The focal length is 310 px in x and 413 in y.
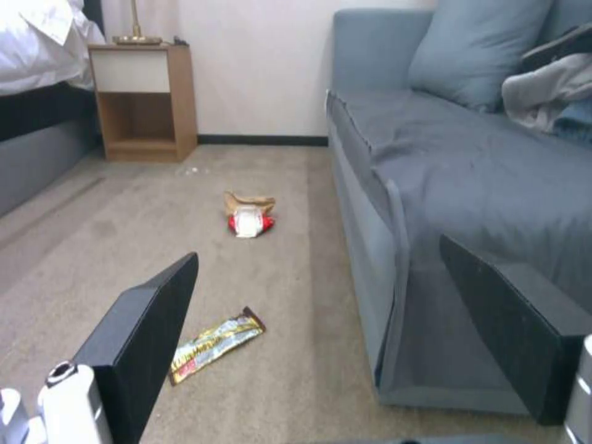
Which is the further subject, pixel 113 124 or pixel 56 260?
pixel 113 124

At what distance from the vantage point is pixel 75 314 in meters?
0.711

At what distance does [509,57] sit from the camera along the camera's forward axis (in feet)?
3.153

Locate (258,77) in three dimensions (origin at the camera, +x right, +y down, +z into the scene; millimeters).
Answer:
(-220, -629, 1799)

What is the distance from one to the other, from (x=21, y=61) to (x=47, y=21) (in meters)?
0.167

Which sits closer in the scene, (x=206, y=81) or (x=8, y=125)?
(x=8, y=125)

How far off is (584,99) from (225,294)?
91.1cm

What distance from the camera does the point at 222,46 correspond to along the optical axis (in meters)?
1.752

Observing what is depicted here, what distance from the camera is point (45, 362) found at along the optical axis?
1.977 feet

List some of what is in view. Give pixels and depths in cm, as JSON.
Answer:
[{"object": "gold-and-black wrapper", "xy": [214, 343], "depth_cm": 62.9}, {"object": "red-and-white packet", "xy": [249, 222], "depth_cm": 102.1}]

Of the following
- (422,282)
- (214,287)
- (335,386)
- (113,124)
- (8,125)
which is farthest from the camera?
(113,124)

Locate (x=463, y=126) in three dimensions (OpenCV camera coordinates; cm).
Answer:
(42.3, -17.5, 76.2)

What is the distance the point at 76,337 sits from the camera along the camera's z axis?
656 millimetres

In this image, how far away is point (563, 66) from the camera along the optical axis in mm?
699

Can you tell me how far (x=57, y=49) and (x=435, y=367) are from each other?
160.2 centimetres

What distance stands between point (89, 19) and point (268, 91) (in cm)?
100.5

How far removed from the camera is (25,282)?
2.633 ft

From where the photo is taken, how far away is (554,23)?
36.49 inches
